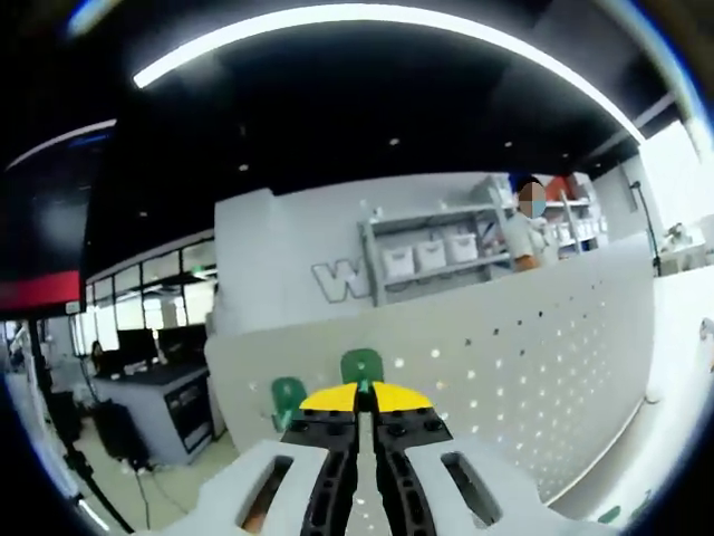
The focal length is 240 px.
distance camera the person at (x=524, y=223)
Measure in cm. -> 127.6 centimetres
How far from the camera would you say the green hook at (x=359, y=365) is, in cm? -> 12.8 centimetres
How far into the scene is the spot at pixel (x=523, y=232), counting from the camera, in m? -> 1.254 metres
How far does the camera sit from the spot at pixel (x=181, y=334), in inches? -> 96.5 inches
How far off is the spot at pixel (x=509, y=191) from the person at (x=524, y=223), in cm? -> 150.1 centimetres
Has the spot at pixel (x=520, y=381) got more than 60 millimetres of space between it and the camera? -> Yes
